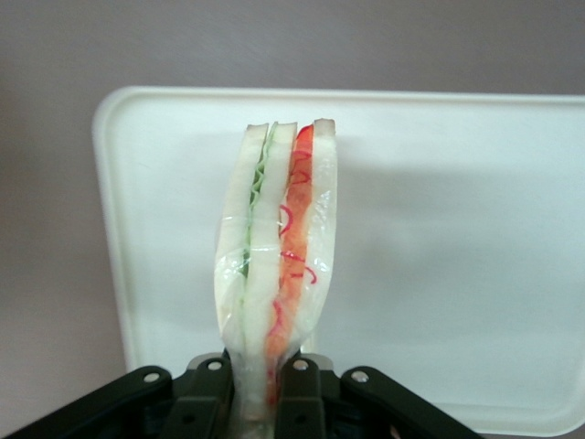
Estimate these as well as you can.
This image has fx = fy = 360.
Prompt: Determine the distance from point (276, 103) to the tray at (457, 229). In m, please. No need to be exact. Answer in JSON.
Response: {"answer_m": 0.16}

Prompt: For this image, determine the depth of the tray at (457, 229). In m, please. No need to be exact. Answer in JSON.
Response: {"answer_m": 0.25}

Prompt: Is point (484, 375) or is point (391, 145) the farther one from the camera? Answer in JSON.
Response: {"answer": "point (484, 375)"}

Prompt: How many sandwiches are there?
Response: One

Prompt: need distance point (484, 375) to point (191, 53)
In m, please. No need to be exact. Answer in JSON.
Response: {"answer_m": 0.33}

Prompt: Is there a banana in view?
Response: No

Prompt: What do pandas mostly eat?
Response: Bamboo

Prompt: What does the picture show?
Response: A black gripper holds a clear-wrapped sandwich with green and orange-red fillings over a white tray on a grey surface.

